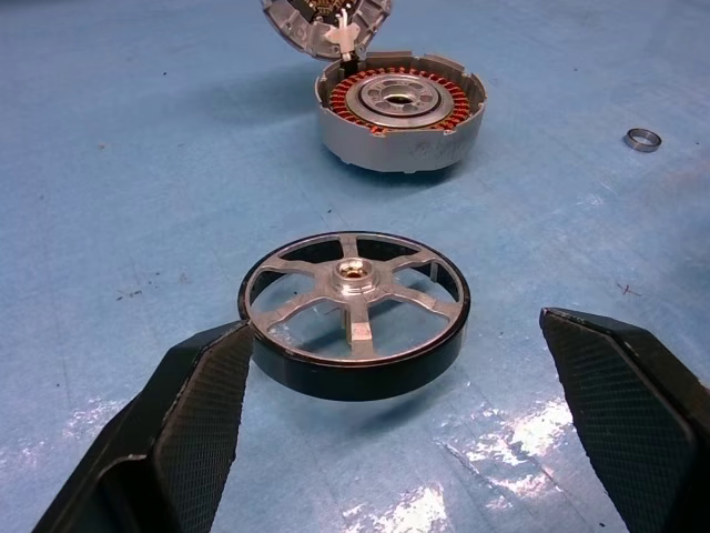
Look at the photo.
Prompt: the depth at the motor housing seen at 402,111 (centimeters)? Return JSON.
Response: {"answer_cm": 22.5}

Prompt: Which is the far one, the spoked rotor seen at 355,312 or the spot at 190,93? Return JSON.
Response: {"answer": "spot at 190,93"}

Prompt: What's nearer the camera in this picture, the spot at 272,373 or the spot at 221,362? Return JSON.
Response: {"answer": "spot at 221,362"}

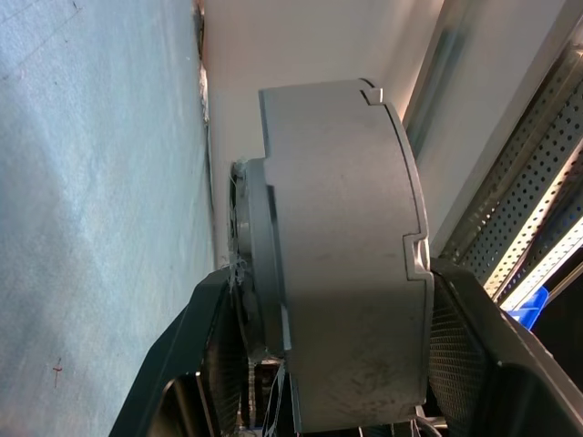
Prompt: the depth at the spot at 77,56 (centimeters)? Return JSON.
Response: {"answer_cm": 19.1}

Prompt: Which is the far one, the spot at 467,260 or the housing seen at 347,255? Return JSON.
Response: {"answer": "spot at 467,260"}

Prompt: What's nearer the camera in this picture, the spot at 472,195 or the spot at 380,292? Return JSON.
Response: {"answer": "spot at 380,292"}

